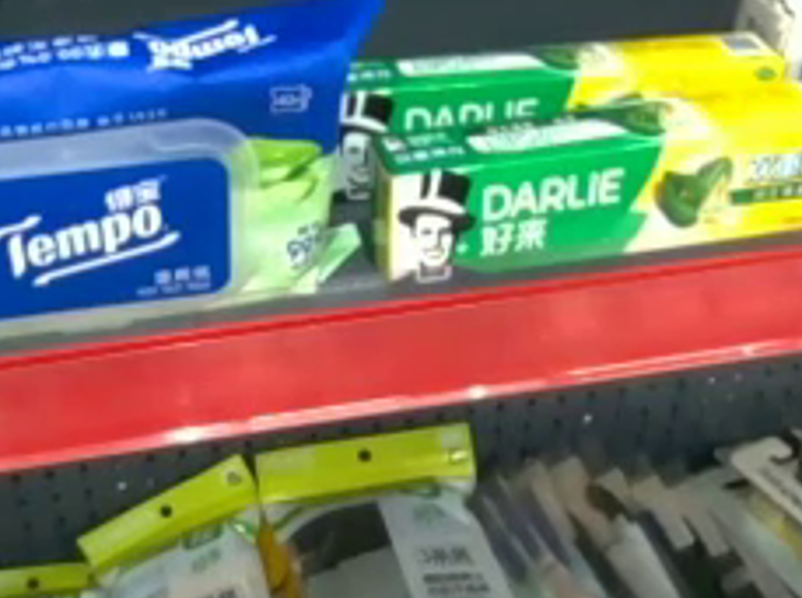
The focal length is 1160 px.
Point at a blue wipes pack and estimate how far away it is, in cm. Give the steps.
Pixel: (75, 180)
Endpoints: (35, 39), (63, 328)
Apparent span = √((63 − 35)² + (328 − 39)²) = 290 px
Real span ≈ 10.0 cm
Depth = focal length × real span / apparent span = 1160 × 10.0 / 290 = 40.0 cm
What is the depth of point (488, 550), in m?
0.901
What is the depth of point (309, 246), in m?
0.419
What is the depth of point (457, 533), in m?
0.898
